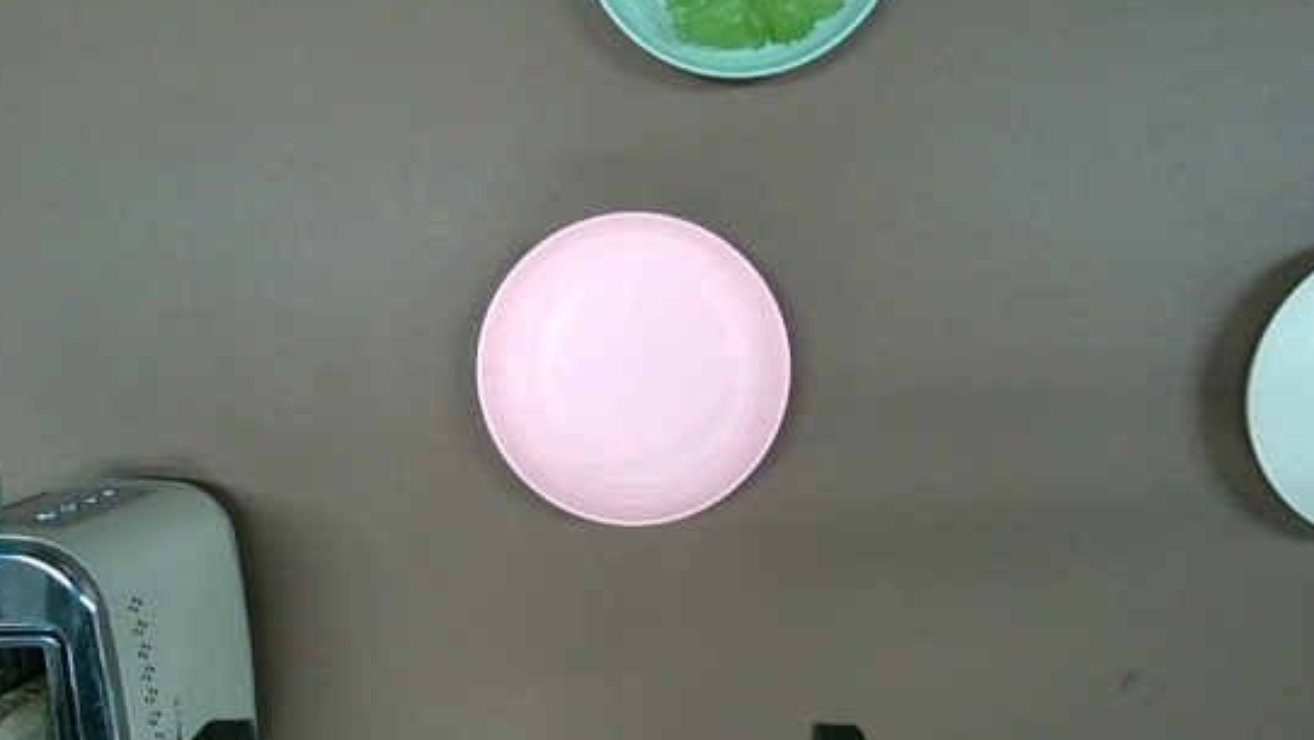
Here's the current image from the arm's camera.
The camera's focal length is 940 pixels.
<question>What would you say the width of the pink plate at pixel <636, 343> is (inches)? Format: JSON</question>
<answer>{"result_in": 7.9}</answer>
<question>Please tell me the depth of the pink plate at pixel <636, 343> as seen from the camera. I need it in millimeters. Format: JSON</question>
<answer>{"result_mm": 623}</answer>
